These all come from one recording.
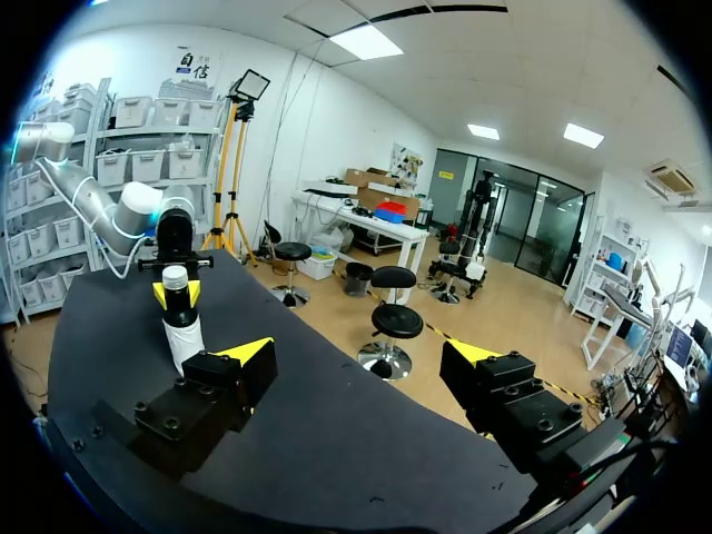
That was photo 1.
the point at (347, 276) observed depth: 2.29 metres
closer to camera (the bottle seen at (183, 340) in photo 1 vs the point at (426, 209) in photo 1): the bottle seen at (183, 340) in photo 1
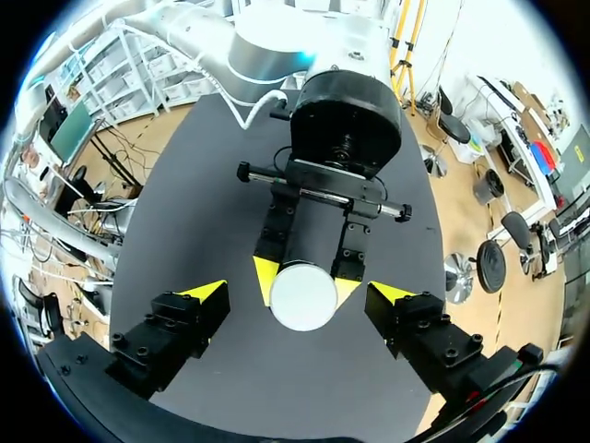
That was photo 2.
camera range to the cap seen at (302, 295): 0.10 metres
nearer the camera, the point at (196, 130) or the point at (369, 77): the point at (369, 77)
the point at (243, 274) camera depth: 0.29 metres
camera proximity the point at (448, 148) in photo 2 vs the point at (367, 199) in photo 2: the point at (367, 199) in photo 2
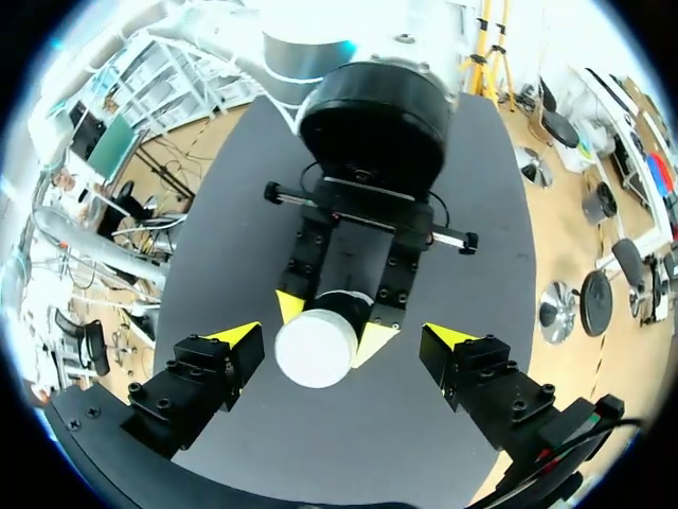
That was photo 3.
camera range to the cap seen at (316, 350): 0.10 metres
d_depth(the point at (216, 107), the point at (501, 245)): 1.58 metres
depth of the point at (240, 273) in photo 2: 0.29 metres
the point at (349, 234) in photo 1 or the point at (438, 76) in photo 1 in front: the point at (438, 76) in photo 1
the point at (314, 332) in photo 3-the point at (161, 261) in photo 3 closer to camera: the point at (314, 332) in photo 3
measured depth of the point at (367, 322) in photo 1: 1.92 metres
